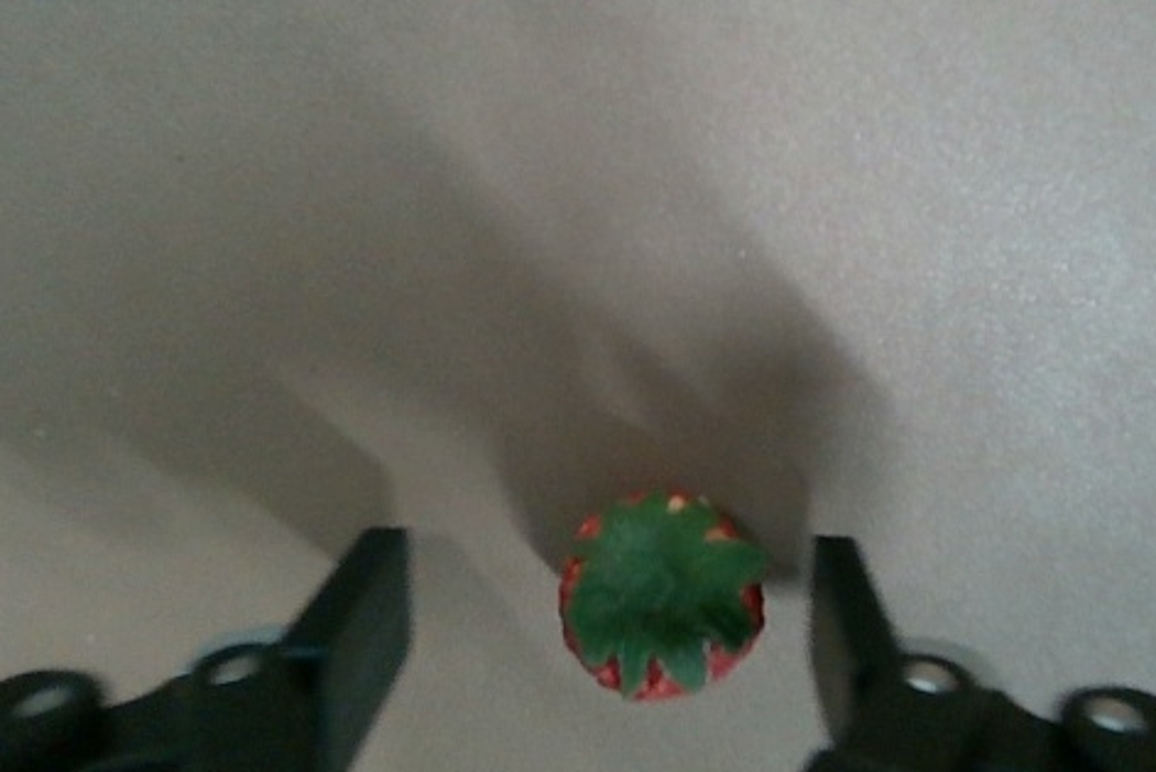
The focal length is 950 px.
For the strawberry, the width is 32 mm.
